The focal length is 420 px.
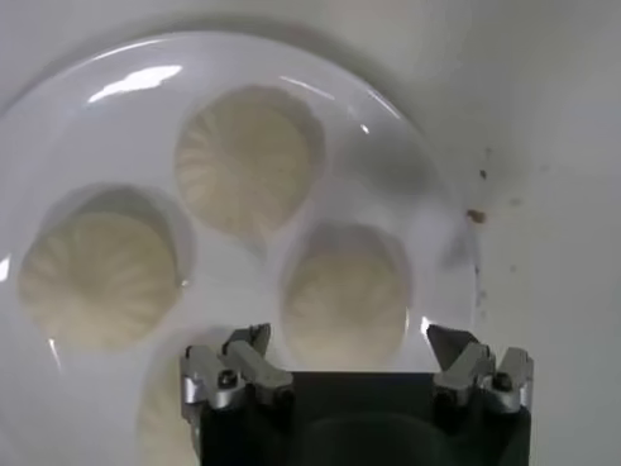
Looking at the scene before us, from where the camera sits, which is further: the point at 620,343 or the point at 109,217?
the point at 620,343

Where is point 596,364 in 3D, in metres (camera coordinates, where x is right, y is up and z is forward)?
(0.213, -0.098, 0.299)

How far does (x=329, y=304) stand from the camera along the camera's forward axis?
27.4 centimetres

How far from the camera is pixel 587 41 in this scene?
284 millimetres

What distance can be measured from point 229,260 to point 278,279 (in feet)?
0.109

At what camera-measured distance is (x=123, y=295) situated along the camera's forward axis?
234 mm

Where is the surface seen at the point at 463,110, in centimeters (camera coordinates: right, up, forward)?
(10.3, 8.2, 27.8)

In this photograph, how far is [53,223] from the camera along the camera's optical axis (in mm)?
248

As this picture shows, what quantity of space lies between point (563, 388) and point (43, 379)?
13.82 inches

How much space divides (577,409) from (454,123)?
0.230 m

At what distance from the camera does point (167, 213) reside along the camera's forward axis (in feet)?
0.842

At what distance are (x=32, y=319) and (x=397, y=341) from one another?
226 millimetres

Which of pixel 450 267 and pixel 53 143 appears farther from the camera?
pixel 450 267

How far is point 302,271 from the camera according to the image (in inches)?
10.66

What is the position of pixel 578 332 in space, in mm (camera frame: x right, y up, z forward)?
(197, -73, 296)

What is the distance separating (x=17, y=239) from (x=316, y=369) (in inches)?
7.63

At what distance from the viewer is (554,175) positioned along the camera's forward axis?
28.7 cm

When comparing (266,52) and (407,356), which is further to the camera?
(407,356)

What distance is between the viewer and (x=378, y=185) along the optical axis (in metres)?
0.266

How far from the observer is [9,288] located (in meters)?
0.249

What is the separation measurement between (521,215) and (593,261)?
2.65 inches
